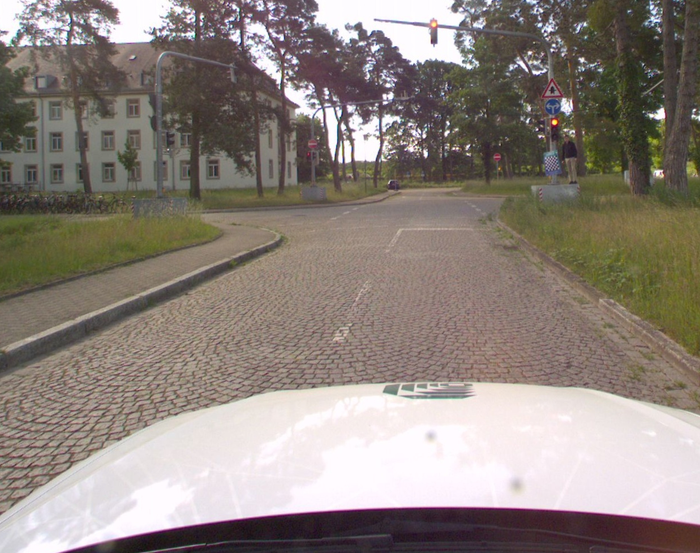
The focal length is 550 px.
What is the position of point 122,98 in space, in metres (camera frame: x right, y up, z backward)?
(-24.90, 19.63, -62.15)

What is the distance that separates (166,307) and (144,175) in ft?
196

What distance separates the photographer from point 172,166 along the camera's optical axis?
2463 inches

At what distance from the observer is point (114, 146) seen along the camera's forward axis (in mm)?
63175

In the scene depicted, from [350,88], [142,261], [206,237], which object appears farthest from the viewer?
[350,88]

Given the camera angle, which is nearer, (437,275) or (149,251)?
(437,275)

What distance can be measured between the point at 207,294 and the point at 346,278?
2032 mm

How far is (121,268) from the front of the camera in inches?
409

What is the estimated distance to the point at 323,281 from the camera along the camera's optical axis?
859 cm

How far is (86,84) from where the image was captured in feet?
177

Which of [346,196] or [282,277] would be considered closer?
[282,277]

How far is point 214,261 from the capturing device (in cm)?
1107

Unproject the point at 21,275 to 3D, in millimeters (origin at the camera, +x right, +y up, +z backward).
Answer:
(-4835, 100, -9064)

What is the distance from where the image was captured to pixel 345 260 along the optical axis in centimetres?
1057

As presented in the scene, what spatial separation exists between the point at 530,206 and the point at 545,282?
303 inches

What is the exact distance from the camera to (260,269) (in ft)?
34.5

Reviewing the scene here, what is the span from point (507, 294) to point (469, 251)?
4119 mm

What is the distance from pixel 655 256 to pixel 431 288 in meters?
2.94

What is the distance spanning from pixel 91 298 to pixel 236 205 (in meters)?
26.8

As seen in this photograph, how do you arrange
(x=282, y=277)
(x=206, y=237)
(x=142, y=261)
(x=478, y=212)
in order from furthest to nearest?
(x=478, y=212)
(x=206, y=237)
(x=142, y=261)
(x=282, y=277)

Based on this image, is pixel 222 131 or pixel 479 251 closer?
pixel 479 251

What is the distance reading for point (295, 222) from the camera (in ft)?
71.7

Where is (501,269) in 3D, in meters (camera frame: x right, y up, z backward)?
(2.62, 0.11, -9.27)
